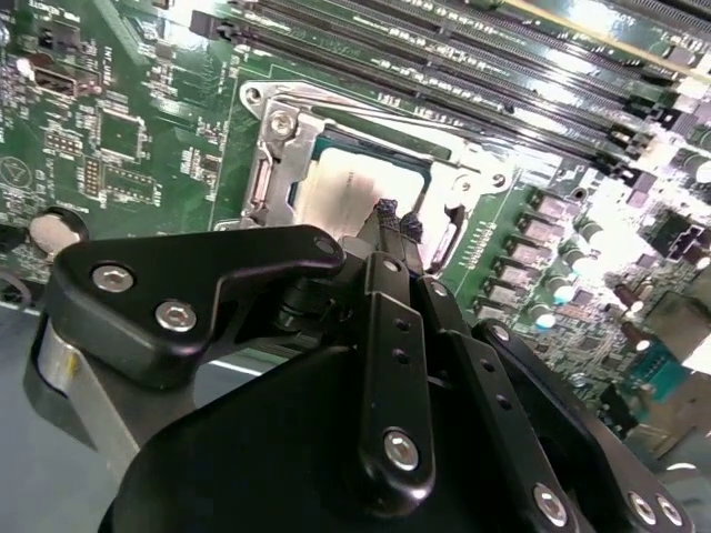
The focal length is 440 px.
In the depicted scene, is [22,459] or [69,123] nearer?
[69,123]

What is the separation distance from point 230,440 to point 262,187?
119 millimetres

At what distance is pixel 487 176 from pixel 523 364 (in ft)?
0.259

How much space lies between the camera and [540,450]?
0.247ft

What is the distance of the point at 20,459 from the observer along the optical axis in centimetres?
22.0

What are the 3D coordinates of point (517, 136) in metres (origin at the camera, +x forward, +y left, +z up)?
(0.155, -0.058, 0.045)

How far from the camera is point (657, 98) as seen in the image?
0.469 ft

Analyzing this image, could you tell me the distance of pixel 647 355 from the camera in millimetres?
201

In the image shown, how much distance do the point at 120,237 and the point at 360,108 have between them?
0.114 metres

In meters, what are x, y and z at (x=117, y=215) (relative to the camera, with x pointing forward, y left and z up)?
(0.180, 0.097, 0.020)

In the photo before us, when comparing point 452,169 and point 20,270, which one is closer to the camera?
point 452,169

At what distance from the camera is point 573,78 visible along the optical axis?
0.144 meters

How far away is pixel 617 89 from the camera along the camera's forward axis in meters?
0.145

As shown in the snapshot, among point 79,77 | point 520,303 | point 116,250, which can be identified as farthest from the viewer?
point 520,303

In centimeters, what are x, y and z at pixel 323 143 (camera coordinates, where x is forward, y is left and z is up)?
(15.5, 1.0, 4.2)

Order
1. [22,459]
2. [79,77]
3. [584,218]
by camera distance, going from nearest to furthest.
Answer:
[79,77] → [584,218] → [22,459]

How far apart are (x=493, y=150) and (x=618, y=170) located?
0.137 ft

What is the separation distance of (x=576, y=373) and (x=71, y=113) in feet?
0.792

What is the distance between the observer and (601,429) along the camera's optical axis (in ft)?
0.315

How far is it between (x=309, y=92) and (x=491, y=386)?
113 mm

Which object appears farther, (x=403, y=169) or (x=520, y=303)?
(x=520, y=303)

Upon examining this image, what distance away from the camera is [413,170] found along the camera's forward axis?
0.520 ft

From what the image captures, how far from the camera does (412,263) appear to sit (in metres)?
0.134
